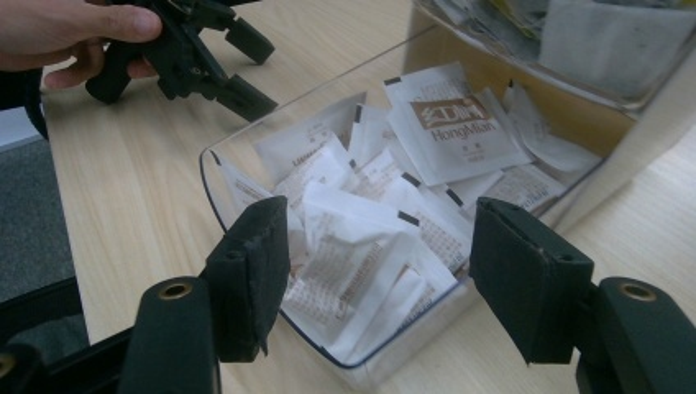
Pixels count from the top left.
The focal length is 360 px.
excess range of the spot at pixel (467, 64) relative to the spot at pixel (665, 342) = 15 cm
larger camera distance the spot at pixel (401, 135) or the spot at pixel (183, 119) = the spot at pixel (183, 119)
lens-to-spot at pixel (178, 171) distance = 24 cm
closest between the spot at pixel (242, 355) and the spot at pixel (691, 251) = the spot at pixel (242, 355)
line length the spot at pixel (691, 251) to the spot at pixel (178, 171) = 33 cm
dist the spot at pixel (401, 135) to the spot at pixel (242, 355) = 13 cm
